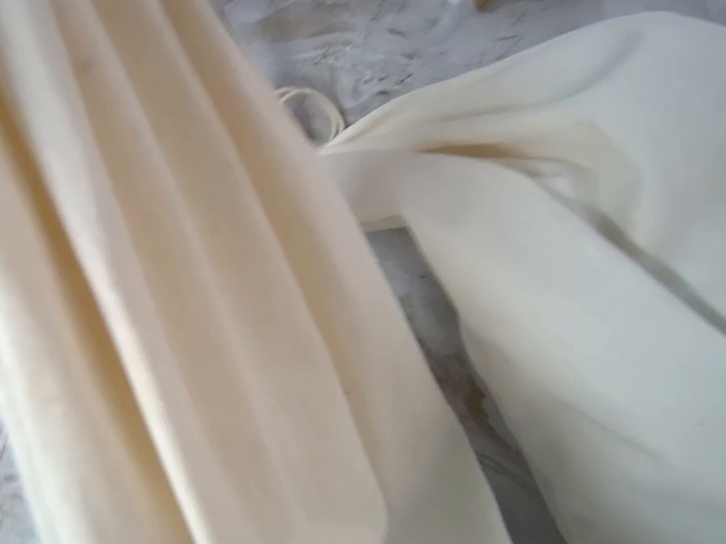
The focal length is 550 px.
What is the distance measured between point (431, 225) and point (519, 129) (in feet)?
0.155

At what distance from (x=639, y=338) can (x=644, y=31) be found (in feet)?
0.320

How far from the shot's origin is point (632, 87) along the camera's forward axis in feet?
0.614

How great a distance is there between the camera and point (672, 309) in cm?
15.2

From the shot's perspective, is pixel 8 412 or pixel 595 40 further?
pixel 595 40

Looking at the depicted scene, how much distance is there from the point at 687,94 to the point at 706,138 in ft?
0.044

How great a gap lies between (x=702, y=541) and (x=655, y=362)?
0.151 feet

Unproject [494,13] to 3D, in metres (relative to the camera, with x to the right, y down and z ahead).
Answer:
(0.064, -0.125, 0.328)

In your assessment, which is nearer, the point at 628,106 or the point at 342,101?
the point at 628,106

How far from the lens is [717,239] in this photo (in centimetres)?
17.4

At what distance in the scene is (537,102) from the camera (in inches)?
7.79

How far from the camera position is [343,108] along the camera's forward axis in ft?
1.011

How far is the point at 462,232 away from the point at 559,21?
7.97 inches

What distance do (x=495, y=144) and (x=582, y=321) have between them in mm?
66

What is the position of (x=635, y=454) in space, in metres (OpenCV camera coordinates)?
(0.069, 0.045, 0.156)

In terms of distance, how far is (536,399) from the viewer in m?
0.166

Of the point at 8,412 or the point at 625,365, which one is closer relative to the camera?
the point at 8,412

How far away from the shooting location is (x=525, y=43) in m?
0.318

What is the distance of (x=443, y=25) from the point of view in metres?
0.327

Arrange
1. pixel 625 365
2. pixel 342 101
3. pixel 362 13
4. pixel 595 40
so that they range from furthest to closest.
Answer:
pixel 362 13 → pixel 342 101 → pixel 595 40 → pixel 625 365

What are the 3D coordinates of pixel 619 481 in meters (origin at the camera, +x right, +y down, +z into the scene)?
(0.067, 0.054, 0.160)

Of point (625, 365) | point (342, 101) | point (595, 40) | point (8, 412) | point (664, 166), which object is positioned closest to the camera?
point (8, 412)

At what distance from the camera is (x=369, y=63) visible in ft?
1.050
